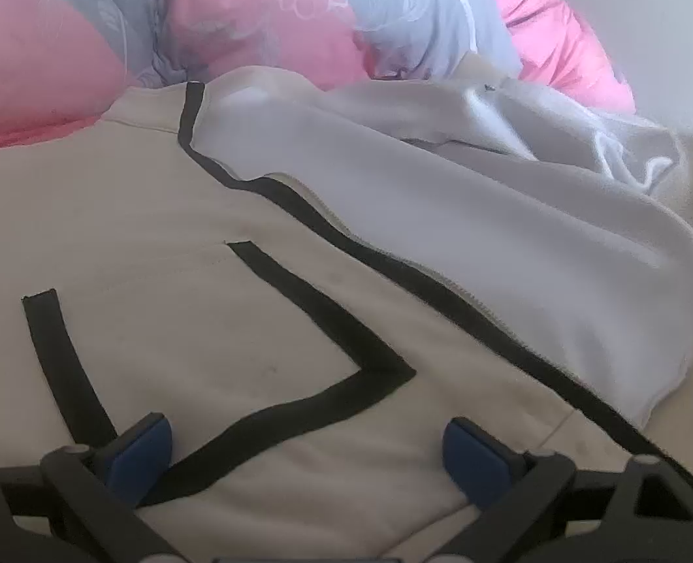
### Tell me the distance from the camera to the surface at x=664, y=65.
~118 centimetres

### What depth would a depth sensor at the camera report for the surface at x=317, y=238?
~27 centimetres

### does the surface at x=249, y=306 exceed 9 centimetres in distance from the camera
Yep

